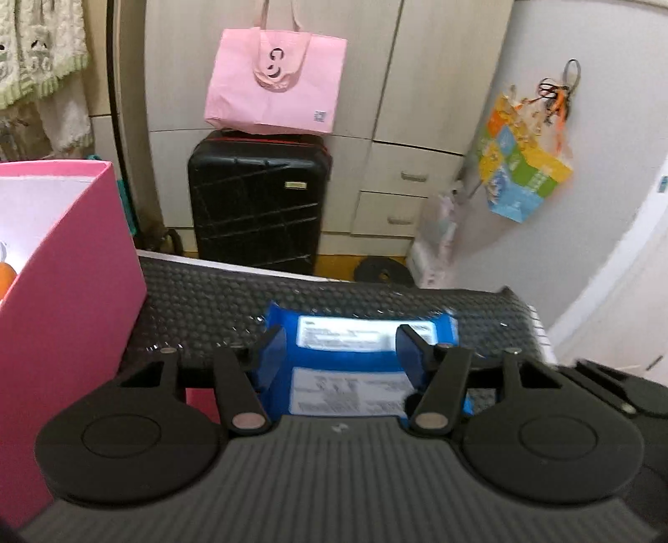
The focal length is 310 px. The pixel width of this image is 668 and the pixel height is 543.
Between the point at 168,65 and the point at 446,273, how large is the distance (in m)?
1.137

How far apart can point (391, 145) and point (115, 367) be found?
3.053ft

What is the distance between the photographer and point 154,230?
3.458ft

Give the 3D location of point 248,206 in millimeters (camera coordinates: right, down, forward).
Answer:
(-218, -128, 740)

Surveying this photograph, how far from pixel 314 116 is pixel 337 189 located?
0.357 m

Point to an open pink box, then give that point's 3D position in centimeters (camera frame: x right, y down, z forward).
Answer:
(71, 292), at (-13.0, 1.6, 11.0)

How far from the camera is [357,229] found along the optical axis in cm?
114.3

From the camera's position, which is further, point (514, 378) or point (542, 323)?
point (542, 323)

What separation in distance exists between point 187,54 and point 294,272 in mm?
705

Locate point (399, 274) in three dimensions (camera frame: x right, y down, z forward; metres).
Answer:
(0.243, 0.063, 1.209)

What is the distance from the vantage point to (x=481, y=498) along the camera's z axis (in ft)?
0.120

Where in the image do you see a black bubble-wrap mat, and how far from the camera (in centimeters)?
(200, 301), 21.6 centimeters

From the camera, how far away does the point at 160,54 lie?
61.5 centimetres

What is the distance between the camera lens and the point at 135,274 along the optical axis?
185 millimetres

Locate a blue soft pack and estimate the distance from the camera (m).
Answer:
(350, 368), 0.179 m

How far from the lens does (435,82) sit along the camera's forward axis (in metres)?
0.783

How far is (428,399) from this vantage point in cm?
6.7

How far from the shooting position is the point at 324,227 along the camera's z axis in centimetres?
112.0

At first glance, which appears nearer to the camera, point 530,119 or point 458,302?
point 458,302

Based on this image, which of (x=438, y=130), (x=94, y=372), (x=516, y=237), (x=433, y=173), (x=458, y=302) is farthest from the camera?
(x=433, y=173)
